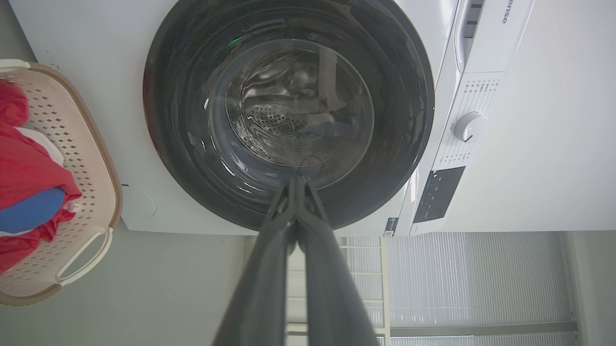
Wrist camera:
**Estimate how far the spot at <334, 82> lies from the spot at <195, 280> in the physical scene.**
106.6 cm

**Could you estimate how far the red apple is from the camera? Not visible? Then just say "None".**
None

**Please estimate how far the dark display panel @ <438, 194> lies from the spot at <79, 299>. Not visible? Then just say "None".**
85.5 cm

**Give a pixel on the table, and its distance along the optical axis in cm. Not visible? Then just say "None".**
None

**What's the depth of the spot at <239, 22> in this frame?**
33.8 cm

**Point to the white knob, then give the depth in cm. Not visible? Then just say "None".**
<468, 127>, 43.7 cm

